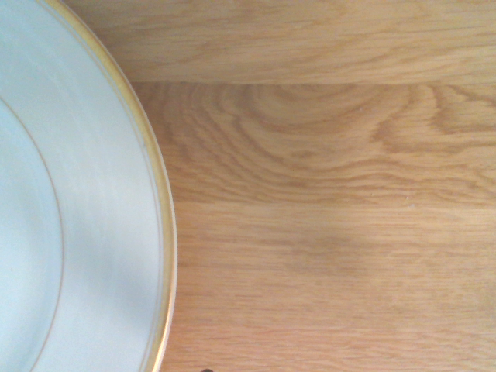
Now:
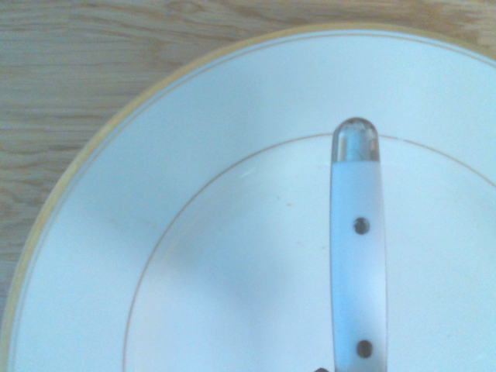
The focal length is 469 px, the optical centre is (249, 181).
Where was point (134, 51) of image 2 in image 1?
out of view
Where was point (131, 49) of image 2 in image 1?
out of view
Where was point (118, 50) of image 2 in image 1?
out of view
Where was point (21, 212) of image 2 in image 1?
out of view
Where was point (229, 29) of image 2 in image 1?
out of view
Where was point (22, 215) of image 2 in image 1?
out of view
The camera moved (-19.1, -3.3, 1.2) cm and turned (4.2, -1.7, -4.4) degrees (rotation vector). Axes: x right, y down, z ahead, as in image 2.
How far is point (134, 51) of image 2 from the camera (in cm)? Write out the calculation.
Same point in image 1: out of view, so can't triangulate
Depth by eye ≈ 18.9 cm
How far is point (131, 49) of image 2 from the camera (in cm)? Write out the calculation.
Same point in image 1: out of view, so can't triangulate
Depth by eye ≈ 18.9 cm
